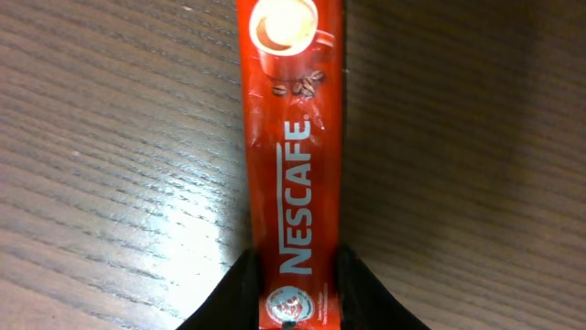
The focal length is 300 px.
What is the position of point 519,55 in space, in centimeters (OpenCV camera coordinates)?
(7.3, -3.4, 9.3)

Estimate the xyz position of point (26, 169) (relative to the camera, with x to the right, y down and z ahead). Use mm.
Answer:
(-88, 2, 98)

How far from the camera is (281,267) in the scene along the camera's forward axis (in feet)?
0.286

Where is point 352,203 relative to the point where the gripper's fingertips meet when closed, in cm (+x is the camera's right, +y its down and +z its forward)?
(2.1, -2.1, 0.6)

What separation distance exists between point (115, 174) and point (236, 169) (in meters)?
0.040

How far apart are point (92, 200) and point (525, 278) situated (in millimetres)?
154

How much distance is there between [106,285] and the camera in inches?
4.12

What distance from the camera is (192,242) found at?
102 mm

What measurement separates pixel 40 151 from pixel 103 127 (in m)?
0.023

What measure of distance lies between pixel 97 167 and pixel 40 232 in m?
0.032

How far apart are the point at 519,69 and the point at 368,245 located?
0.246ft

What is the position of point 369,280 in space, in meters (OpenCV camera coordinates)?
(0.019, 0.028, 0.071)

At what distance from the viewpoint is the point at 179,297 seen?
0.347ft

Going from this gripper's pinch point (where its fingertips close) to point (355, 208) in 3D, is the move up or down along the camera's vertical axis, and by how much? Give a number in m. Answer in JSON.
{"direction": "up", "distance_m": 0.020}

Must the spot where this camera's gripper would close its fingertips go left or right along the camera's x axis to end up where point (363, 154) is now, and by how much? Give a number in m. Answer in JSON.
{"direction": "right", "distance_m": 0.024}

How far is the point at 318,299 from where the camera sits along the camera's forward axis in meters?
0.088

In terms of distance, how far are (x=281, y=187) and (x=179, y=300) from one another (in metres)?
0.060

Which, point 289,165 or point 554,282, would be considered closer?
point 289,165

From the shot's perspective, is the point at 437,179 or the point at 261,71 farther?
the point at 437,179

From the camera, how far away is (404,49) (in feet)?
0.304

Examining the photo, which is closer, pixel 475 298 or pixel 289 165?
pixel 289 165

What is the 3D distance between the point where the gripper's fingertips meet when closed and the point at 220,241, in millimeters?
26

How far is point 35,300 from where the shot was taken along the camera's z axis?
10.5cm

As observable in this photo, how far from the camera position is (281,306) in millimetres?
88

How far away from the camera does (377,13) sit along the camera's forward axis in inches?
3.57
